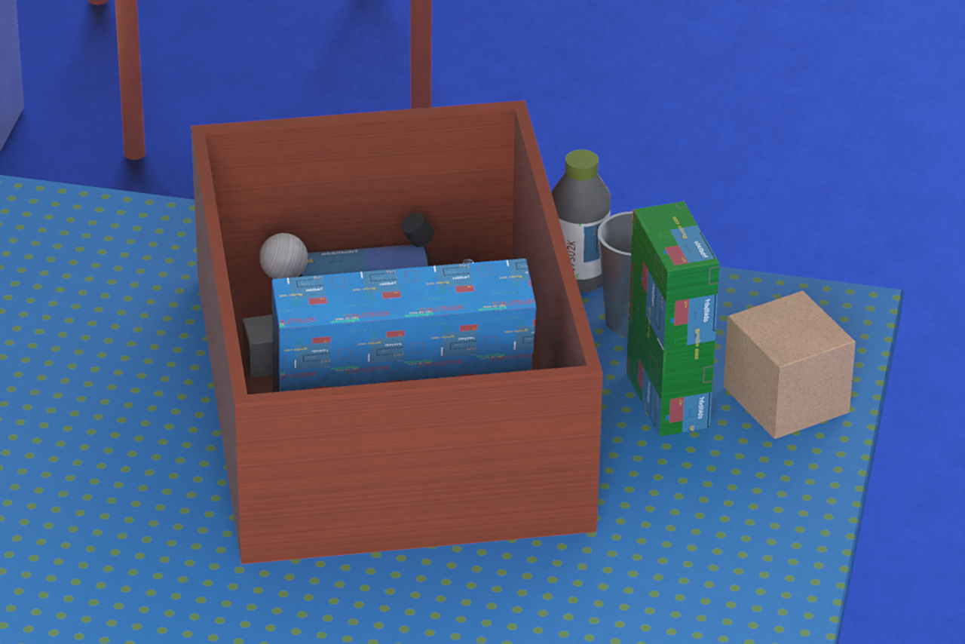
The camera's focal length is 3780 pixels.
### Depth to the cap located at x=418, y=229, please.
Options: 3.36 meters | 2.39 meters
3.36 meters

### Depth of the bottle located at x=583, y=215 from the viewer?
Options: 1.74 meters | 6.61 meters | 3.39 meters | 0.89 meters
3.39 meters

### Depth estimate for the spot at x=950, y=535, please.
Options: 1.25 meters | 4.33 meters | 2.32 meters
4.33 meters

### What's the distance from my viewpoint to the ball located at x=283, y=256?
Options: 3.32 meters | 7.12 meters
3.32 meters

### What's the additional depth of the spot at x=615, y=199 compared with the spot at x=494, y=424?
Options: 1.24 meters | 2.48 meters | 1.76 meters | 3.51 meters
1.76 meters

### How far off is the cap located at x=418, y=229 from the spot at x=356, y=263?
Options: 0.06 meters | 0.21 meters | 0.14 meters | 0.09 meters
0.06 meters

